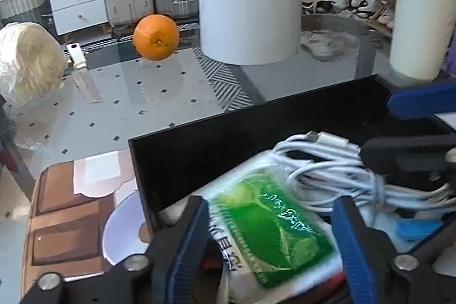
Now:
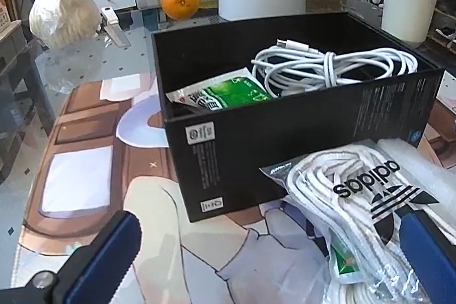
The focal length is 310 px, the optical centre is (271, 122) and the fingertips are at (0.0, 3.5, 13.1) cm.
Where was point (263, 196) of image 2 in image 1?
out of view
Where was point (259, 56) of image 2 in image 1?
[279, 148]
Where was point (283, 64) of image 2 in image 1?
[314, 164]
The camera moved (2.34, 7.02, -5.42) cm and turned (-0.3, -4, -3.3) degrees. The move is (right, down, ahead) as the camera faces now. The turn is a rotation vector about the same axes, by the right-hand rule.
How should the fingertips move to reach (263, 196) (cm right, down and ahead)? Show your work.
In image 1: out of view, so can't triangulate
Depth ≈ 18.1 cm
Right of the camera = (x − centre x) × depth / focal length = (263 − 271) × 18.1 / 310 = -0.5 cm
Down from the camera = (y − centre y) × depth / focal length = (196 − 122) × 18.1 / 310 = 4.3 cm
From the fingertips = (right, down, depth) − fingertips = (-0.5, 4.3, 18.1) − (0.0, 3.5, 13.1) = (-0.5, 0.8, 5.0) cm
Is that point where the fingertips would close? no
